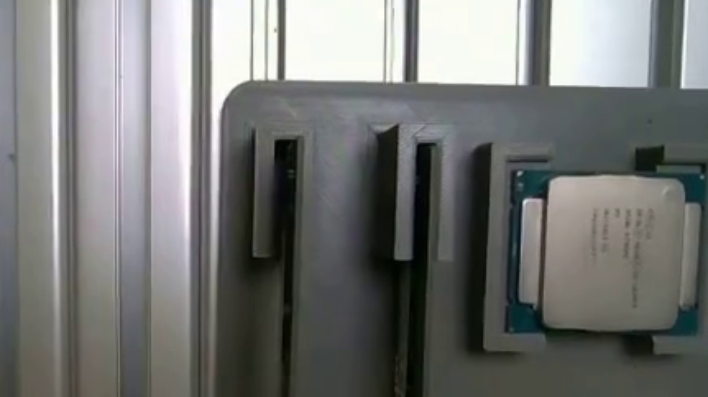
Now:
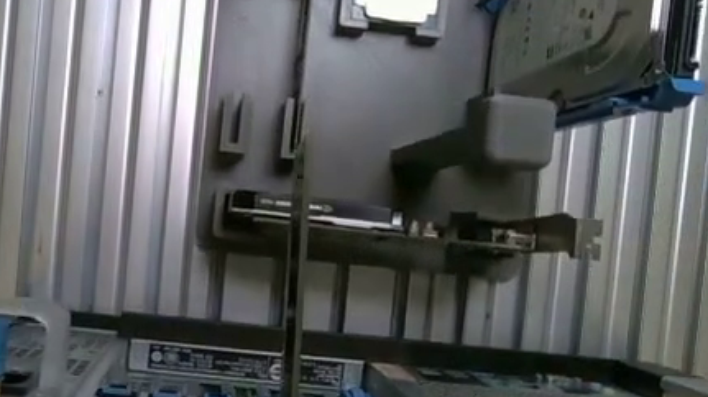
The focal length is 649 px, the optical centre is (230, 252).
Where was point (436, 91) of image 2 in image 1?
out of view
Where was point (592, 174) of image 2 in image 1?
out of view
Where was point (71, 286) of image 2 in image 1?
out of view
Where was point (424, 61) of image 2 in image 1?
[662, 385]
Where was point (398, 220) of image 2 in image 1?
out of view
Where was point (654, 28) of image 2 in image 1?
out of view
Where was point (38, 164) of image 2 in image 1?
out of view
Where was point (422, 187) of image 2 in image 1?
out of view
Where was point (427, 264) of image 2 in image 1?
out of view
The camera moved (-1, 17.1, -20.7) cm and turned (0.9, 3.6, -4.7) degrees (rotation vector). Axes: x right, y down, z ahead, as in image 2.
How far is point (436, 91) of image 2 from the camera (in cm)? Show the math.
In image 1: out of view, so can't triangulate
Depth ≈ 40.2 cm
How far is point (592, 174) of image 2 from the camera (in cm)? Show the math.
In image 1: out of view, so can't triangulate
Depth ≈ 42.1 cm
